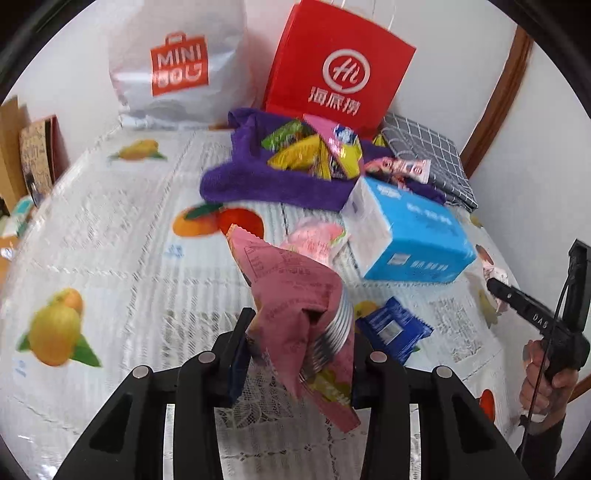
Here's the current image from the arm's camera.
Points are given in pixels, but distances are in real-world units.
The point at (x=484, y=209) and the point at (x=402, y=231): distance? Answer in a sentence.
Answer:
It's about 69.4 cm.
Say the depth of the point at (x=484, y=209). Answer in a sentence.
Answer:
It's about 55.2 cm away.
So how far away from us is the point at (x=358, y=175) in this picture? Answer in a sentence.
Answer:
The depth is 27.2 cm.
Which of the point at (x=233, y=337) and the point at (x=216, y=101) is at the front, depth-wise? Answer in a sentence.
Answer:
The point at (x=233, y=337) is nearer the lens.
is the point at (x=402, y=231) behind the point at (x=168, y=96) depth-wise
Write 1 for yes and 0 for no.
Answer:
0
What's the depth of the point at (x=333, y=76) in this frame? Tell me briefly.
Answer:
Looks like 29.0 cm.
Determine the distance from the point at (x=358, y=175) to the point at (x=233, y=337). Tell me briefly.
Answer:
Just about 25.6 cm.
